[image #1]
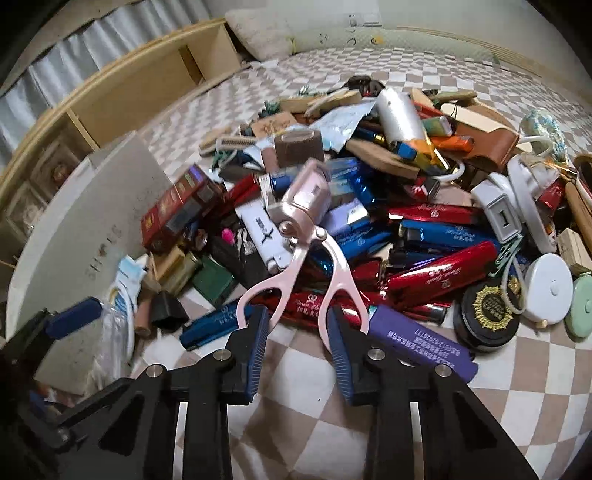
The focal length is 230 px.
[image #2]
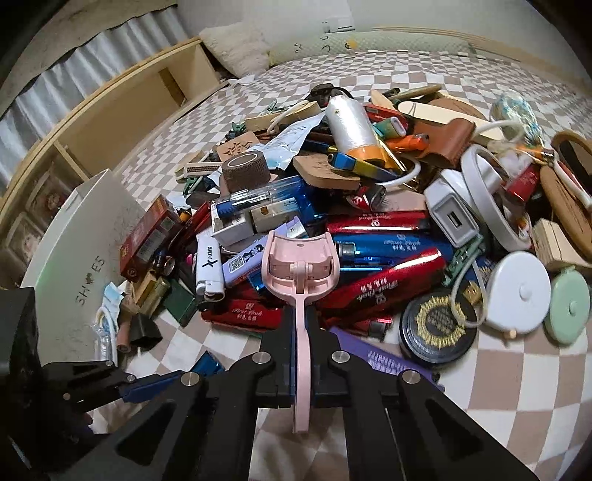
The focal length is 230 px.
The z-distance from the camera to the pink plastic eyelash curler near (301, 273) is 0.12 m.
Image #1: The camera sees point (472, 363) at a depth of 0.09 m.
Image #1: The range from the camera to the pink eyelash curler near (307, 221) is 0.13 m.
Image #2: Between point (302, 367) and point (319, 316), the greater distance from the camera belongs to point (319, 316).
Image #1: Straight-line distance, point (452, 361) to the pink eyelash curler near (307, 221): 0.12 m.
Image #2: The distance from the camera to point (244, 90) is 0.60 m.
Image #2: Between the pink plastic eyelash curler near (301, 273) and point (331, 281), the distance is 0.02 m.
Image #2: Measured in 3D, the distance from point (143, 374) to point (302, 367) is 0.19 m.
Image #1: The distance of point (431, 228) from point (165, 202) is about 0.23 m.
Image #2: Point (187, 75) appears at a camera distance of 0.72 m.
